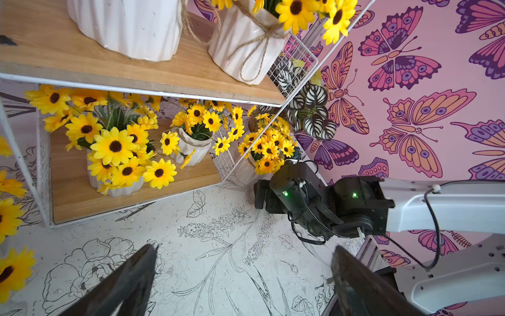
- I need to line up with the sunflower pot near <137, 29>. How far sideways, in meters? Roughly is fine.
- 0.08 m to the left
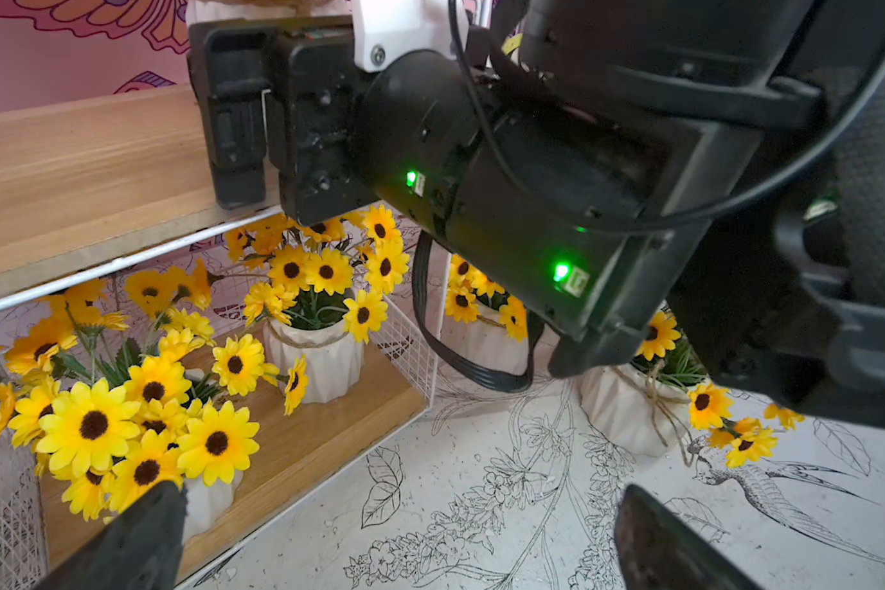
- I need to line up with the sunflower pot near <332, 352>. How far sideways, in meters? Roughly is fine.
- 0.06 m to the left
